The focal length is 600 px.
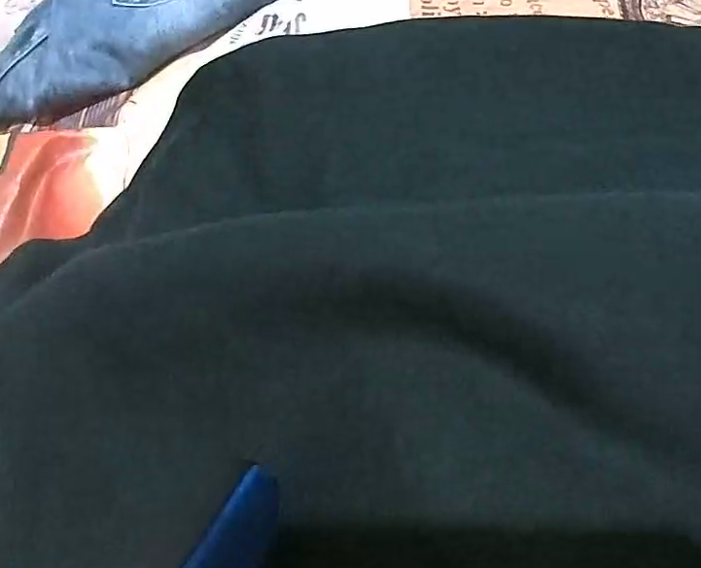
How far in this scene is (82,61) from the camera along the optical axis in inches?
11.99

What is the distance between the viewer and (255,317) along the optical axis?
0.131 meters

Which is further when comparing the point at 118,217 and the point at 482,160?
the point at 118,217

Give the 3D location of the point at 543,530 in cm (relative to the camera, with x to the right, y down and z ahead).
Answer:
(3.4, 4.6, 10.1)

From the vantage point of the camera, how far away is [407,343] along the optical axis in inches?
4.83

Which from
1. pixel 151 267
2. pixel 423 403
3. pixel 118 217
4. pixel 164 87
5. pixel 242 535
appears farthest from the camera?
pixel 164 87

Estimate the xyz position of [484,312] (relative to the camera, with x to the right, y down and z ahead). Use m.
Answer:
(0.027, 0.006, 0.119)

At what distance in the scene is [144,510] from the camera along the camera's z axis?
0.121 meters

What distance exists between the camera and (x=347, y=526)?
10.9 cm

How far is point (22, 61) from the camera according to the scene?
303 mm

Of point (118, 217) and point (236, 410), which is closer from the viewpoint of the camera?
point (236, 410)

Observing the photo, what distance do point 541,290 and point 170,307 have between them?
0.083m

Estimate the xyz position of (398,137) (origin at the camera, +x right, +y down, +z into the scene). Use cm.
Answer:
(1.2, -4.0, 16.0)

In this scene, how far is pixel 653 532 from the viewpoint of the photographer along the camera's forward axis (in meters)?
0.096

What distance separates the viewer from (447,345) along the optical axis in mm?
120

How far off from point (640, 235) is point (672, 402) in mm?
39

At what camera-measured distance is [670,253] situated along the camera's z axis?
0.119 metres

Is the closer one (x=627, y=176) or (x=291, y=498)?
(x=291, y=498)

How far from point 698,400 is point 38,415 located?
0.152 metres

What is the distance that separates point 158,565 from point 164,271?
7.4 centimetres

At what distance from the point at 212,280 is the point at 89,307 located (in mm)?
35

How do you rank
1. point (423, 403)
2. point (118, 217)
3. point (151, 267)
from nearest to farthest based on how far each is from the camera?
1. point (423, 403)
2. point (151, 267)
3. point (118, 217)

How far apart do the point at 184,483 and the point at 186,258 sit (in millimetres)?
50
